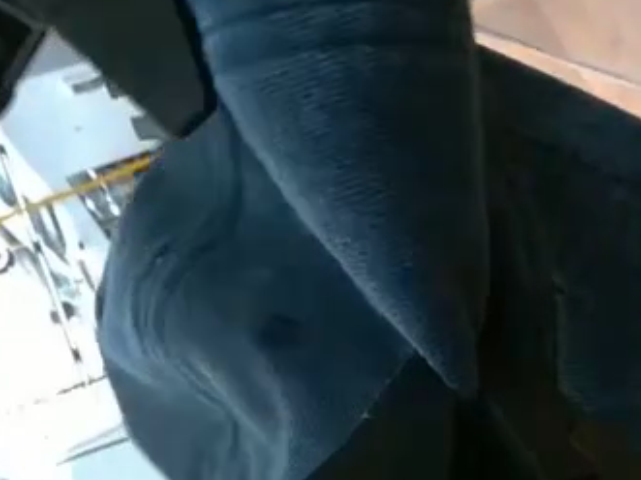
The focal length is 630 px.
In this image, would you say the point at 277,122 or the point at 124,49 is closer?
the point at 277,122

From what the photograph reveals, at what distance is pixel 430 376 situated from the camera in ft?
0.279

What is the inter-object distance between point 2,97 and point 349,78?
14.8 cm

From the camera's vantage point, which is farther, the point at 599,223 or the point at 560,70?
the point at 560,70

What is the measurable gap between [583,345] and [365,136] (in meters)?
0.058

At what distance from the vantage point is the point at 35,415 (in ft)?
9.467

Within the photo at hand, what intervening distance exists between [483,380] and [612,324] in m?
0.045

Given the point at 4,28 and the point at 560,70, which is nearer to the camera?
the point at 4,28

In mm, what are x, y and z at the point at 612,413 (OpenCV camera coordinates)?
(53, 32, 108)

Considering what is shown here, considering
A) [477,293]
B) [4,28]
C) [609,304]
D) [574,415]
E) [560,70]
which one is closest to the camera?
[574,415]

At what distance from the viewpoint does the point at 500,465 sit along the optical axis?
0.072 metres

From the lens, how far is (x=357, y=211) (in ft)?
0.298

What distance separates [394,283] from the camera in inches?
3.48

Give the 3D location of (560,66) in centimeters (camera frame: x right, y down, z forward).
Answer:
(17.3, -12.5, 43.5)

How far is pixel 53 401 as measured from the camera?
2.915 metres

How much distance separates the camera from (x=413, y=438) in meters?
0.067

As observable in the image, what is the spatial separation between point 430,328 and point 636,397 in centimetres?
5.1

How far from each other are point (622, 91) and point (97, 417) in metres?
2.947

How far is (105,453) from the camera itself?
2.890 metres

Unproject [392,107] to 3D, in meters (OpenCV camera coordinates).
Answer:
(0.011, -0.019, 0.091)

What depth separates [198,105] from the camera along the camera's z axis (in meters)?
0.125

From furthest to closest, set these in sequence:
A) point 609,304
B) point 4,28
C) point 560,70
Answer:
point 560,70, point 4,28, point 609,304

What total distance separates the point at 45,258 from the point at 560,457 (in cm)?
327.6
